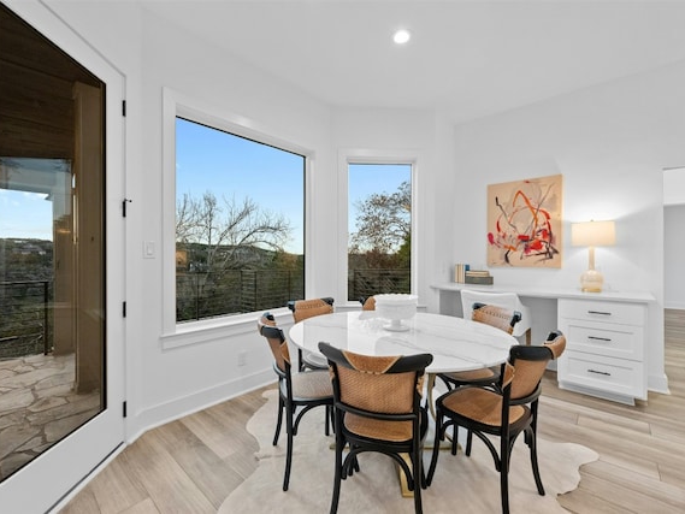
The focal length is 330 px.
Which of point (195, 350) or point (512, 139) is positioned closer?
point (195, 350)

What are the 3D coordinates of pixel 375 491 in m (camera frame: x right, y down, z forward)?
(0.17, 1.23, 1.71)

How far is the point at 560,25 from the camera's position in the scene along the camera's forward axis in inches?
97.9

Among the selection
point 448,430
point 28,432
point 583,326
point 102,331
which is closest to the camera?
point 28,432

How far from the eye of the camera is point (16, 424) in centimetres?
147

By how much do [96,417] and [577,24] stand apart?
13.9 ft

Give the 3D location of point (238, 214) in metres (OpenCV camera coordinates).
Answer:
(-0.99, -0.40, 3.12)

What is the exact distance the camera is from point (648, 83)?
10.2 ft

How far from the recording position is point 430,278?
391 centimetres

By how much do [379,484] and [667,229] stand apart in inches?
307

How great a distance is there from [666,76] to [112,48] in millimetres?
4535

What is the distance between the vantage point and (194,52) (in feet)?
8.52

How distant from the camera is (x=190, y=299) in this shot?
2.73m

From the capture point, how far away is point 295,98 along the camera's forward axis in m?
3.42

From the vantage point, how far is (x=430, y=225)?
3909mm

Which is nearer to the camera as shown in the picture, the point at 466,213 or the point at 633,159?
the point at 633,159

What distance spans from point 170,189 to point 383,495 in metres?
2.45

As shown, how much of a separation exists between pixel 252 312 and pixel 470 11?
3.04m

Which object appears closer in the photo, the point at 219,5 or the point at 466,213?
the point at 219,5

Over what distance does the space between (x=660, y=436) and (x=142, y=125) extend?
4.22m

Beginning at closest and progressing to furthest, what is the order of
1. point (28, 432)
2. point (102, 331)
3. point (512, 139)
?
point (28, 432), point (102, 331), point (512, 139)

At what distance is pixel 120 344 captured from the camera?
2114 millimetres

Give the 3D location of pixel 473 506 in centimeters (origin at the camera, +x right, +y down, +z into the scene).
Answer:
(65, 123, 162)
